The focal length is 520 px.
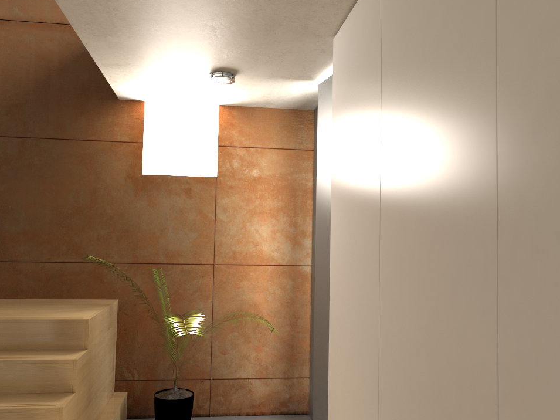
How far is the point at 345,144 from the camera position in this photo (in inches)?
97.7

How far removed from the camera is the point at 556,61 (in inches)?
38.3

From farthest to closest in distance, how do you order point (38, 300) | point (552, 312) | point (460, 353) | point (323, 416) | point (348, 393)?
point (38, 300) → point (323, 416) → point (348, 393) → point (460, 353) → point (552, 312)

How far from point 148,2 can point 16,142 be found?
223cm

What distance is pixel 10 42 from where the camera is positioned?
410cm

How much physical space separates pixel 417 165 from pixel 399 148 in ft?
0.58

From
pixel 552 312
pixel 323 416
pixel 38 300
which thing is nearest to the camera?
pixel 552 312

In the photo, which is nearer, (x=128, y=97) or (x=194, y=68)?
(x=194, y=68)

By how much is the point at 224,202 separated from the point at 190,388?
1511 mm

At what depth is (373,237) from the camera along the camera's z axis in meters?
2.02

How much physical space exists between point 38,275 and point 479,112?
12.3 feet

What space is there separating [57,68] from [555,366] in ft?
13.7

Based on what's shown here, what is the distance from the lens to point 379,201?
196 centimetres

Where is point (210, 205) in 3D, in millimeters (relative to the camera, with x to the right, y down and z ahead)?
(-570, -36, 4251)

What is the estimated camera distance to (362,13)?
89.1 inches

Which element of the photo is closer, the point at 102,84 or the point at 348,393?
the point at 348,393

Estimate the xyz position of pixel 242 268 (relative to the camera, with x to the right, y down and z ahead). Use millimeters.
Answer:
(-307, 477, 4259)

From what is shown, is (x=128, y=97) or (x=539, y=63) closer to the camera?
(x=539, y=63)

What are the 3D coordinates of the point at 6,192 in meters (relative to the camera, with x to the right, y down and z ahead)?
(-2.13, -0.13, 4.04)

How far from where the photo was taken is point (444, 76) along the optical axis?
1440 millimetres

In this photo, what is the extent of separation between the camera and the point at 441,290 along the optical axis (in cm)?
143

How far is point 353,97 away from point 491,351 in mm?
1466

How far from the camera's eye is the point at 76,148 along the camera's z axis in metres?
4.13
